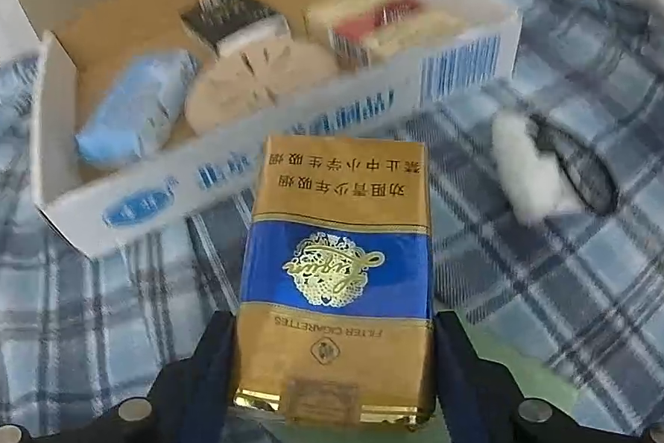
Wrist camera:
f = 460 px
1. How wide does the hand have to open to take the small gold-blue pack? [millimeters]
49 millimetres
